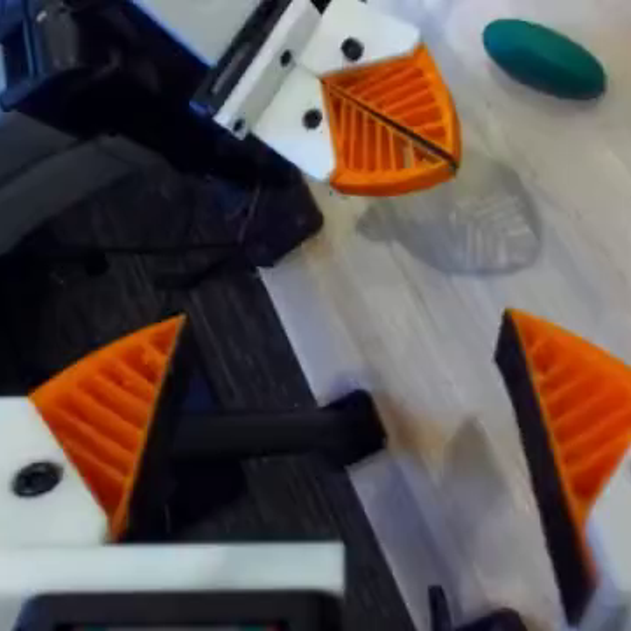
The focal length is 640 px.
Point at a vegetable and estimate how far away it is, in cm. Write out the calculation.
Location: (544, 58)
Edges: (482, 32), (605, 87)
Size in pixels = √((605 - 482)² + (87 - 32)²) = 135 px
True size ≈ 9.3 cm
Depth = focal length × true size / size in pixels = 640 × 9.3 / 135 = 44.1 cm
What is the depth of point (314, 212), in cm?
51.4
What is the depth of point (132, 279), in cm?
163.2
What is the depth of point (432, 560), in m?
0.43
